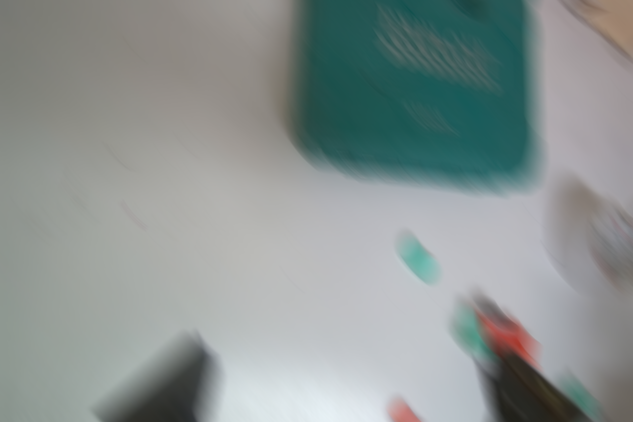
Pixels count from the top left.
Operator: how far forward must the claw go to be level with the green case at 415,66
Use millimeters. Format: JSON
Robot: {"value_mm": 207}
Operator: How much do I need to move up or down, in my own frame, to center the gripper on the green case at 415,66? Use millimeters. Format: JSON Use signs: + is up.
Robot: {"up_mm": 72}
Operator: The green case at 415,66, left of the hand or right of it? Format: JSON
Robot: {"value": "right"}
